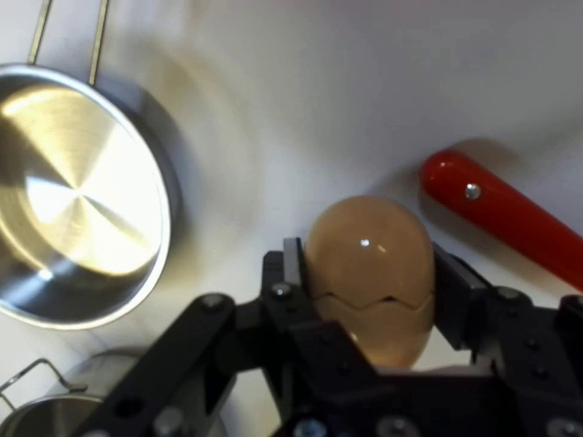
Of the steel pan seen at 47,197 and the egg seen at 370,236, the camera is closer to the egg.
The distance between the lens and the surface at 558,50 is 15.0 cm.
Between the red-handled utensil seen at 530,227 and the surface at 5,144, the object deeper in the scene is the surface at 5,144.
